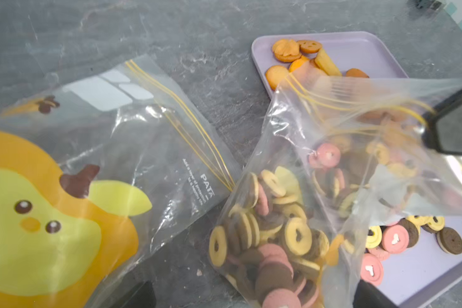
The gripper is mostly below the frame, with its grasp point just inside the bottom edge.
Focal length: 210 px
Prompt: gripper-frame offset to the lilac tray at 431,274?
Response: Right: 19.3cm, then down: 10.4cm, then forward: 9.5cm

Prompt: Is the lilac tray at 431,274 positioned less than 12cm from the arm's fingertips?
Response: No

